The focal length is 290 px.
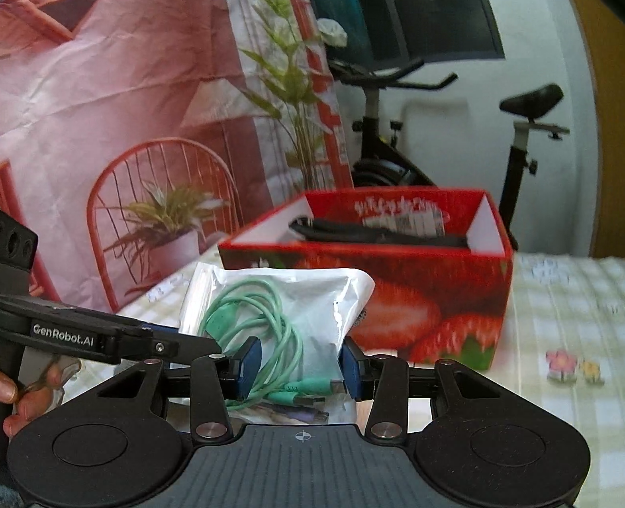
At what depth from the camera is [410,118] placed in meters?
1.217

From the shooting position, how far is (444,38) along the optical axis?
102.1cm

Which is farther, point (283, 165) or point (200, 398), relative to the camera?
point (283, 165)

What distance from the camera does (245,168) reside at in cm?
79.4

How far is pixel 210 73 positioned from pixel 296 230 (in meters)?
0.579

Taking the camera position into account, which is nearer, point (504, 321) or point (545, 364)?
point (545, 364)

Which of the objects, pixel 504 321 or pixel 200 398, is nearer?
pixel 200 398

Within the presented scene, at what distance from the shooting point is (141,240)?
0.608 m

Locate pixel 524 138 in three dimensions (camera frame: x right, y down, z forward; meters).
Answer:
(0.671, -0.376, 0.714)

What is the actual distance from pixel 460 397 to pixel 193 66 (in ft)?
2.726

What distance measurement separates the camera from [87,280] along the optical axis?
0.518m

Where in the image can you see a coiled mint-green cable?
(258, 313)

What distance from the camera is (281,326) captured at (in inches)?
5.84

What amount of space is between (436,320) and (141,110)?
2.315 ft

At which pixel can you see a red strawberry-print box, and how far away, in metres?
(433, 297), 0.237 metres

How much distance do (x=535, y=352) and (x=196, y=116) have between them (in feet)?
2.654

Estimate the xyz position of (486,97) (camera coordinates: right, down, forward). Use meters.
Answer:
(0.714, -0.648, 0.944)

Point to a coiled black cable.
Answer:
[377,234]

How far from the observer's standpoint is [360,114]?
1.173 m

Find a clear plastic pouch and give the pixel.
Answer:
(314, 313)

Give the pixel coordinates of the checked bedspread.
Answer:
[573,313]

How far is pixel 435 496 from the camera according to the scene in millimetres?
36
